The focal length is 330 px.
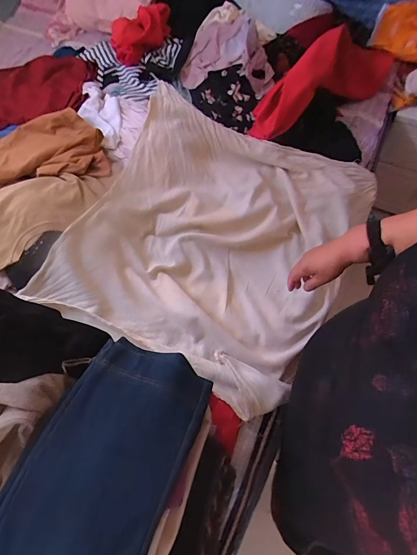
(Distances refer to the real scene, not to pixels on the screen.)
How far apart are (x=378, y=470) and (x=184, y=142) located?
1.07 meters

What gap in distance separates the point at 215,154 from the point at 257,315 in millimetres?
569

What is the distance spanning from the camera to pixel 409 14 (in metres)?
1.32

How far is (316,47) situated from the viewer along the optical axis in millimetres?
1104

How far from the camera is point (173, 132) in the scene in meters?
1.08

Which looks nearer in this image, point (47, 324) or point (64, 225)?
point (47, 324)

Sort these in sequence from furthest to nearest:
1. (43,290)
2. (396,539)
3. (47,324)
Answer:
(43,290), (47,324), (396,539)

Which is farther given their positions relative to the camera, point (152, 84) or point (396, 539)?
point (152, 84)

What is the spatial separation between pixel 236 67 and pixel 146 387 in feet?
3.87

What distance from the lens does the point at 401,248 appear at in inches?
20.19

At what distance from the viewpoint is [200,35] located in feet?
4.27

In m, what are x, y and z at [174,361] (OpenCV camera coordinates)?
(-0.065, 0.160, 0.613)

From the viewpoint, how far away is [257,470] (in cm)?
74.7

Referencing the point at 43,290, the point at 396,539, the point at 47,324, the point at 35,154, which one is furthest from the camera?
the point at 35,154

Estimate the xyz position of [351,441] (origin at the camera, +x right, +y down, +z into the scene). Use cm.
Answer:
(11.1, 12.8, 26.0)

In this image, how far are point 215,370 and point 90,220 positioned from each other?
0.55 m

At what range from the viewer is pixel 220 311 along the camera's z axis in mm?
879

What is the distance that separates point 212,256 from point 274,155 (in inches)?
17.32

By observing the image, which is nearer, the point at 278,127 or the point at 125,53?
the point at 278,127

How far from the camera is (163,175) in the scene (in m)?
1.05

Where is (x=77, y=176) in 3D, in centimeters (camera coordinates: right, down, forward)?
(-41.7, -32.0, 101.5)

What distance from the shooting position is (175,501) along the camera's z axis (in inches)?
20.35

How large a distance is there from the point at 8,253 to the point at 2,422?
50.1 cm
